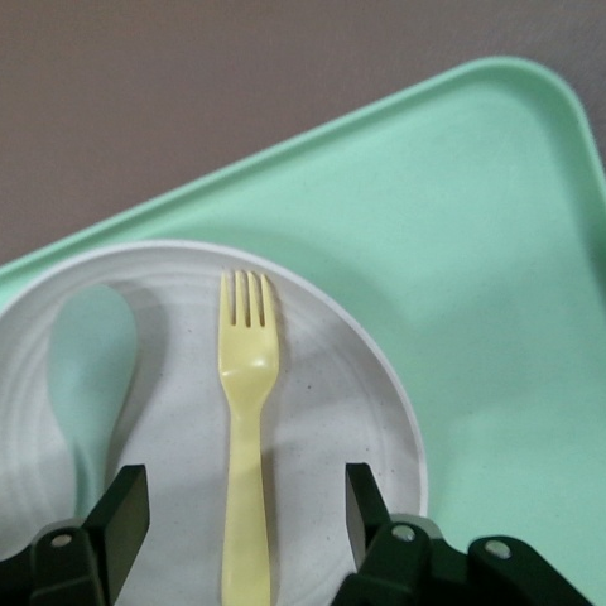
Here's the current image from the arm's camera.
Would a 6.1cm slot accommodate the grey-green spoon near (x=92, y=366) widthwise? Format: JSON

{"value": true}

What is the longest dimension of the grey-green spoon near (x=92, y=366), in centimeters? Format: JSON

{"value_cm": 7.8}

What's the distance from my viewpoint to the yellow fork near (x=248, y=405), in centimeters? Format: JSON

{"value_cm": 20.4}

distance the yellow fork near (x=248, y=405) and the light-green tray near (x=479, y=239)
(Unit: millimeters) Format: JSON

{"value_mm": 116}

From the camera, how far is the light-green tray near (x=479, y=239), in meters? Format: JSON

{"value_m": 0.196}

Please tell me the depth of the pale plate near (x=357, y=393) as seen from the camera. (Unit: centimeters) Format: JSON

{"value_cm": 20.2}

